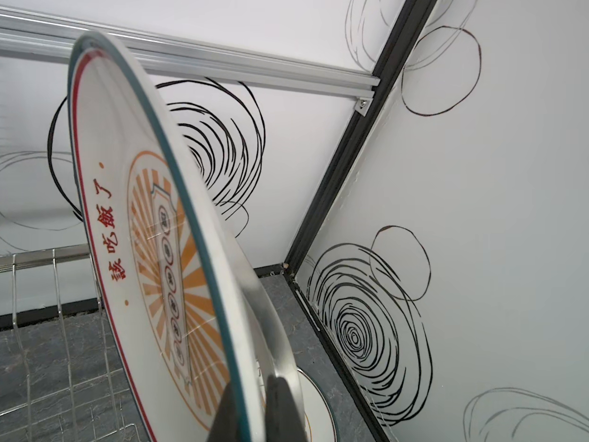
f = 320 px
Prompt: Quick one: depth of the surface at (x=20, y=116)?
Response: 32.3 centimeters

Prompt: Give the depth of the surface at (x=23, y=26) relative to the camera.
Response: 25.9 centimeters

Prompt: So how far is the surface at (x=20, y=116) from the surface at (x=23, y=26)?
Response: 10.7 centimeters

Prompt: How far off is the surface at (x=17, y=36) from whoever took this picture?
Response: 26.2 centimeters

Prompt: What distance is the surface at (x=185, y=198) from the camera at?
Response: 6.3 centimeters

Prompt: Please tell me the depth of the surface at (x=213, y=403) as seen from the camera.
Response: 13.4 centimeters

Prompt: Is the surface at (x=554, y=200) in excess of 30 centimeters from the lens?
Response: yep

